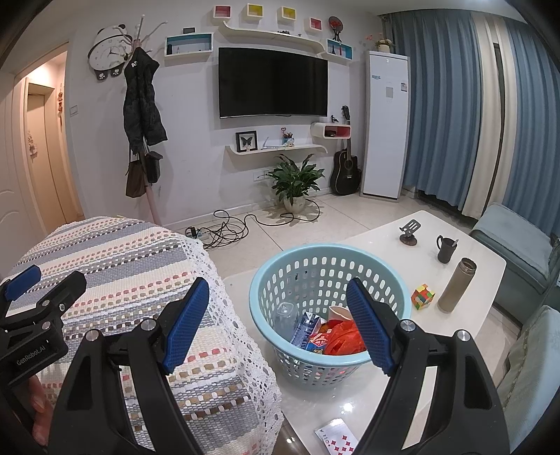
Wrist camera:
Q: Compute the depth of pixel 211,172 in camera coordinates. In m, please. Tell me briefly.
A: 1.71 m or so.
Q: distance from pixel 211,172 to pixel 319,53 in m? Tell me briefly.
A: About 1.60 m.
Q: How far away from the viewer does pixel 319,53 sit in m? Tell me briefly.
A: Looks like 1.59 m.
